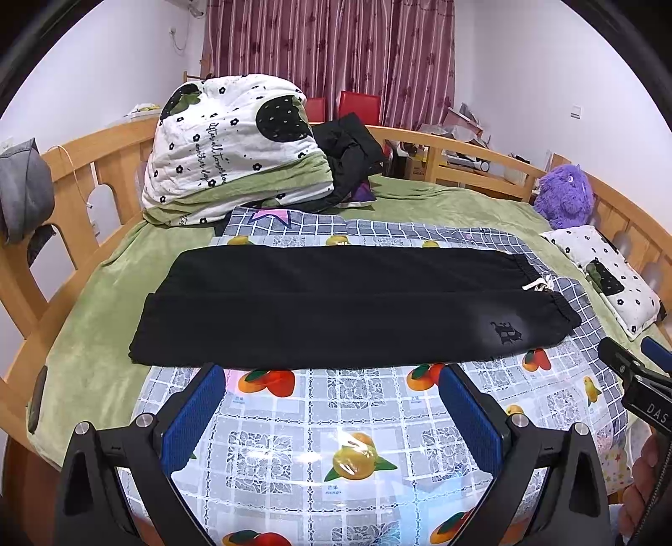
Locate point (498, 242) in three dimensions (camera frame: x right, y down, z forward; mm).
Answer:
(541, -163, 702)

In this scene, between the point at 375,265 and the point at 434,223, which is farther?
the point at 434,223

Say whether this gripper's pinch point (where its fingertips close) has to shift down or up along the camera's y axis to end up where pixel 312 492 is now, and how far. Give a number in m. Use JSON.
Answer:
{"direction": "down", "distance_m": 0.192}

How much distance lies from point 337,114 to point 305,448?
2.357m

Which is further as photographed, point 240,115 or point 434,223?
point 434,223

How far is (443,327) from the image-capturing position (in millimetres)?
414

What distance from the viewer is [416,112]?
194.1cm

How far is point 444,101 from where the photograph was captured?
184.3 cm

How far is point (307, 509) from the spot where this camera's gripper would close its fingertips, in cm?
22.3

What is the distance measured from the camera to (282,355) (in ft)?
1.227

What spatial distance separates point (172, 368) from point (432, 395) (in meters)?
0.403

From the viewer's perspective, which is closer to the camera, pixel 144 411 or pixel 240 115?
pixel 144 411

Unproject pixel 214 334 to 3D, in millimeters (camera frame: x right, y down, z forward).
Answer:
(-191, 69, 388)

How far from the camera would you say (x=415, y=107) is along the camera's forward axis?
190.8 cm

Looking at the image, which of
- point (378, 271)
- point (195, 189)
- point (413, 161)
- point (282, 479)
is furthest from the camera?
point (413, 161)

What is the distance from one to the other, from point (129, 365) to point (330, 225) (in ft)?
1.932

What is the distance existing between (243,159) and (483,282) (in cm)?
71.1

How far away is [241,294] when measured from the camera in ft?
1.482

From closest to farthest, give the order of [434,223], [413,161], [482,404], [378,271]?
[482,404], [378,271], [434,223], [413,161]

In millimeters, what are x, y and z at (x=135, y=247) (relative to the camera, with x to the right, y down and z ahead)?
(-596, -138, 616)

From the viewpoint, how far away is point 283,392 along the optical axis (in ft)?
1.095

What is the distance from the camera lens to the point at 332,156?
79.2 cm

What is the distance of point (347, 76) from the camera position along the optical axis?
1697 mm

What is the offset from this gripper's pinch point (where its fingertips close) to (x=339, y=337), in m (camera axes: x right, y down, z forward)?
(0.012, 0.036, 0.270)

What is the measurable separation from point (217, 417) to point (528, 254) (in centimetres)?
94.7

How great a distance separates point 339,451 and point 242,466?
12.1 cm

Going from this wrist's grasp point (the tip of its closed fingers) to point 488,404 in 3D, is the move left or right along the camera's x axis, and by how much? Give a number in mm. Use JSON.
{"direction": "right", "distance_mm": 59}
